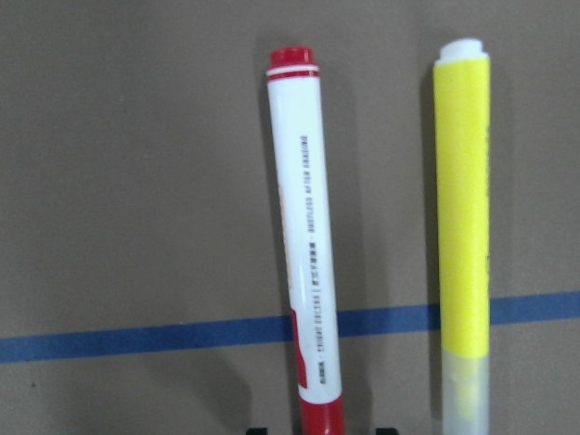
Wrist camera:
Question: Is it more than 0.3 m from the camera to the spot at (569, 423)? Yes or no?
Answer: No

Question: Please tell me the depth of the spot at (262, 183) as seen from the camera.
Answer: 0.143 m

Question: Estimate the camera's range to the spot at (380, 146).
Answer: 0.139 m

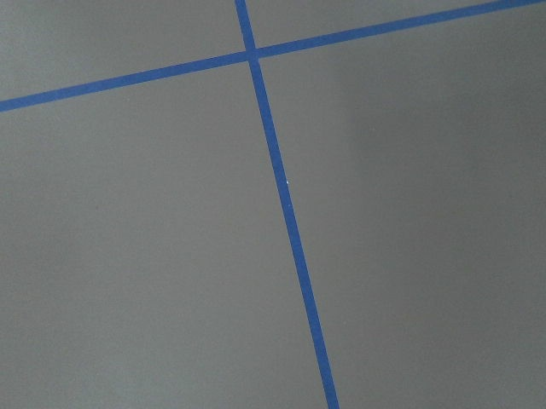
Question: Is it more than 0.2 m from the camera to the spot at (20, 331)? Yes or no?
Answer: Yes

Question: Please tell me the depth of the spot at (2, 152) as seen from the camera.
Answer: 0.368 m

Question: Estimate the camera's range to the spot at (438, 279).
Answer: 0.378 m

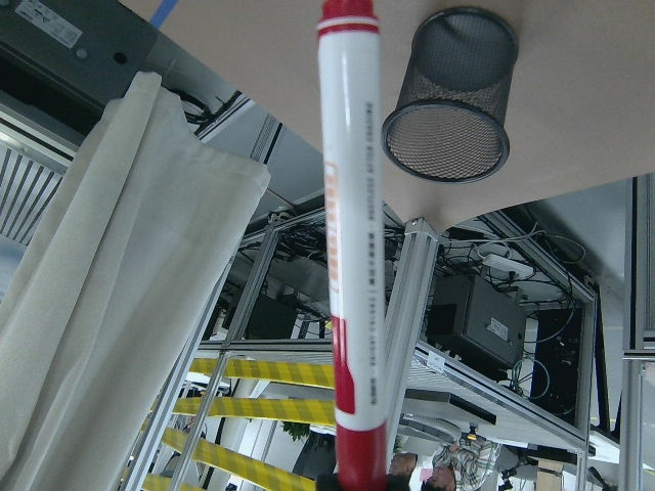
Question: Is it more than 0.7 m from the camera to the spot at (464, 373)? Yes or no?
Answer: Yes

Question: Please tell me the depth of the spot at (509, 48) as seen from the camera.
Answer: 0.340 m

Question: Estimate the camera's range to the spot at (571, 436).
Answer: 1.906 m

